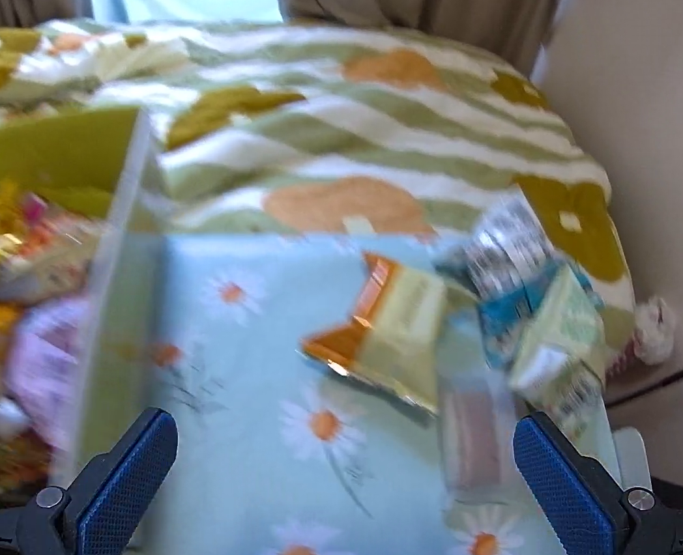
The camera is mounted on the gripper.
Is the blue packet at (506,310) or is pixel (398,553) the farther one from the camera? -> My answer is the blue packet at (506,310).
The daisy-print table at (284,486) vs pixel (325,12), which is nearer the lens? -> the daisy-print table at (284,486)
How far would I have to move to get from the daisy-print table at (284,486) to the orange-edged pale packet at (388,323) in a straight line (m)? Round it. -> Close to 0.13 meters.
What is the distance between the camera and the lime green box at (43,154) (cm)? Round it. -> It's roughly 27 centimeters from the lens.
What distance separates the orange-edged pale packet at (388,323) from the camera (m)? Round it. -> Somewhere near 0.26 meters.
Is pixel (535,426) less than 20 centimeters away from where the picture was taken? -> yep
